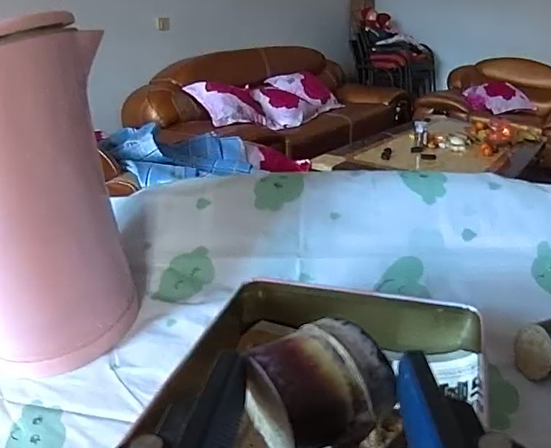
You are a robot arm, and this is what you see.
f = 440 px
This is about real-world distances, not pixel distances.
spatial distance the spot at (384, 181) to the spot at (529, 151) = 1.9 m
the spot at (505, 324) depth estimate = 0.3 m
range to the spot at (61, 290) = 0.3 m
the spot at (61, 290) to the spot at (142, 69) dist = 2.7 m
